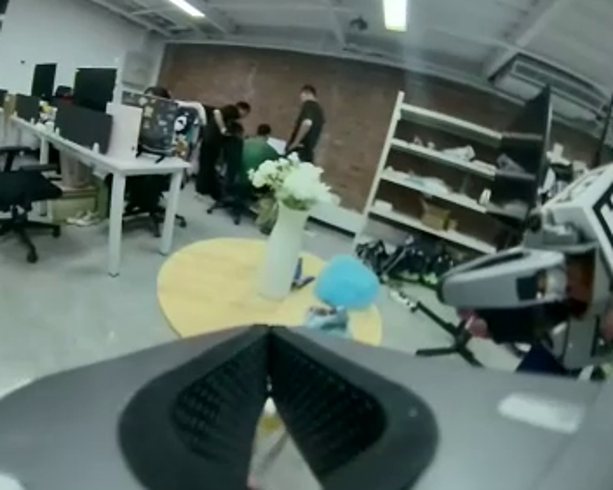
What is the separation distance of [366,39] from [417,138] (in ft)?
5.545

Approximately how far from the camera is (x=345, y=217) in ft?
12.688

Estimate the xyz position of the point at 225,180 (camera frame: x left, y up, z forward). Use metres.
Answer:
(0.936, 0.739, 2.873)

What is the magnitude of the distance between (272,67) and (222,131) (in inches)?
71.08

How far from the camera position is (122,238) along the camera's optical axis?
6.148 feet

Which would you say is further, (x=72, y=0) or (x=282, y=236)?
(x=72, y=0)

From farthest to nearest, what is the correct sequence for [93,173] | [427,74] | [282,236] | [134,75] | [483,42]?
[134,75] > [427,74] > [483,42] > [93,173] > [282,236]

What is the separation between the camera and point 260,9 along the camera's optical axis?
2.803m

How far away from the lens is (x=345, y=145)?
143.15 inches

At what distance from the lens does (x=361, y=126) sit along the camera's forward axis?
351.3cm

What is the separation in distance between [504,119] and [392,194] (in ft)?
6.238

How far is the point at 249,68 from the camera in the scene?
12.053 feet

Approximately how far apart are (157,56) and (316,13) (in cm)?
352.3

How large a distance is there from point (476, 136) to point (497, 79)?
35.27 inches

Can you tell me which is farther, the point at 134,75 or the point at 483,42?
the point at 134,75

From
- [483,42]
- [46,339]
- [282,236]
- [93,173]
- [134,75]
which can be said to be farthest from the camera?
[134,75]

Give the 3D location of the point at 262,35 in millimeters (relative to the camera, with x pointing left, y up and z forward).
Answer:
(637, 3402, 3397)

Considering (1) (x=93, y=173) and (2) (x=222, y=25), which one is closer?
(1) (x=93, y=173)

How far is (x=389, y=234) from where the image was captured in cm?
370.6

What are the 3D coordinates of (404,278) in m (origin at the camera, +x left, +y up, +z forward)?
(-1.077, -0.379, 2.892)

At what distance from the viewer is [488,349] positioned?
6.545 ft

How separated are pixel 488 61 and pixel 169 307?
4.155 meters

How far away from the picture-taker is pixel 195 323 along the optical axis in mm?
498
